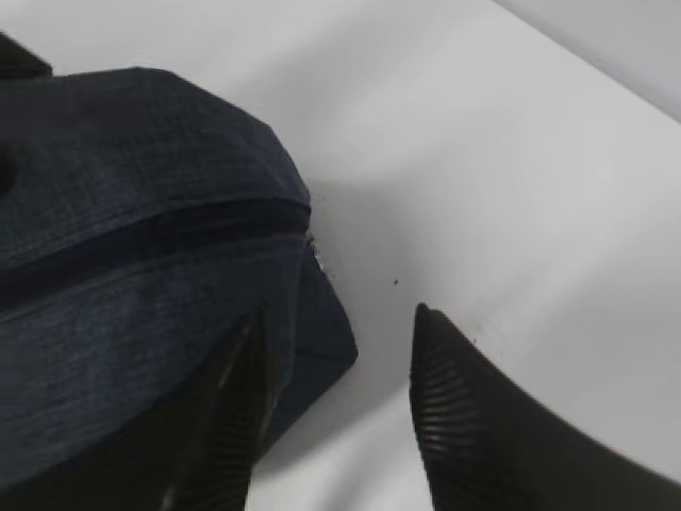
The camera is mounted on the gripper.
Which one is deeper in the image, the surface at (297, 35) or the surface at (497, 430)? The farther one is the surface at (297, 35).
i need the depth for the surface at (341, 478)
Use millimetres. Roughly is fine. About 266 millimetres.
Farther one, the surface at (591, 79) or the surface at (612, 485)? The farther one is the surface at (591, 79).
